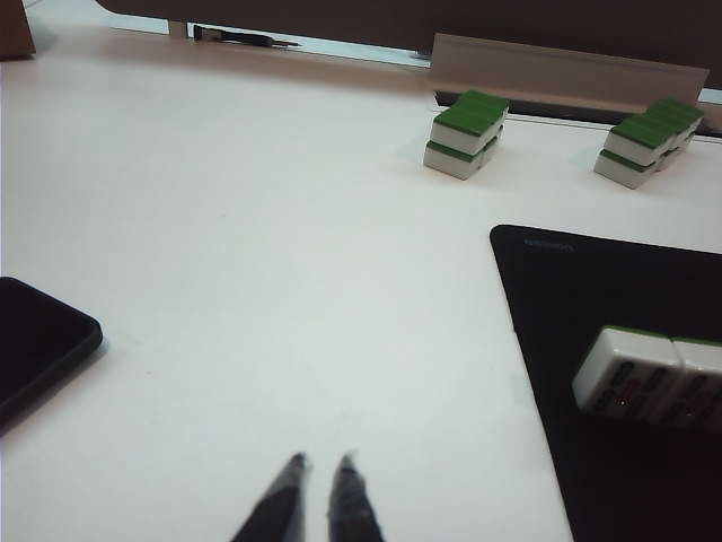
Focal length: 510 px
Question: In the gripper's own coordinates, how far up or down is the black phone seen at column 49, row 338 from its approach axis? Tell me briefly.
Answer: Go 7.0 centimeters down.

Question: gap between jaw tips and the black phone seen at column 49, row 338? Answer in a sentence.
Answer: The separation between the fingertips and the black phone seen at column 49, row 338 measures 21.3 centimeters.

